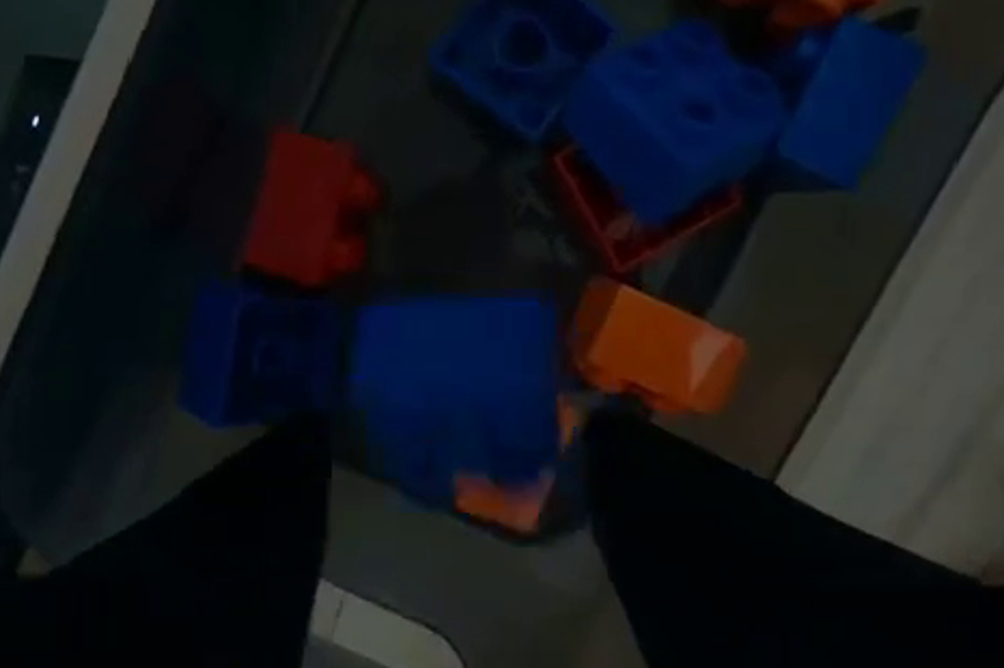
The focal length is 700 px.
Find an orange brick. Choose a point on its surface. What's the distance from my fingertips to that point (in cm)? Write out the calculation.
Where the fingertips would meet: pixel (470, 442), depth: about 11.0 cm
Orange brick: pixel (651, 354), depth: about 15.2 cm
Forward = object depth - fingertip depth = 15.2 - 11.0 = 4.2 cm
Right of the fingertips: about 4.3 cm
Down from the fingertips: about -1.2 cm
Distance = sqrt(forward^2 + right^2 + down^2) = sqrt(4.2^2 + 4.3^2 + (-1.2)^2) = 6.1 cm
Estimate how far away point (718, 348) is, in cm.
15.0
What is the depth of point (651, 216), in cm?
14.7
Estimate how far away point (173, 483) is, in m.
0.197
